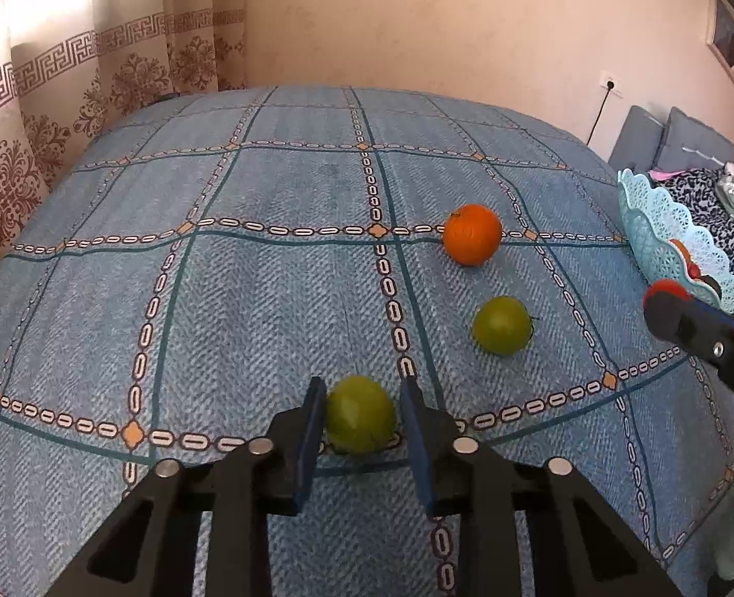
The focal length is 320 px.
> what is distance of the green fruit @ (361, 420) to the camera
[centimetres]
Approximately 10.5 cm
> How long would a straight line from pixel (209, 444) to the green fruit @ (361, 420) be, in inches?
Approximately 2.5 in
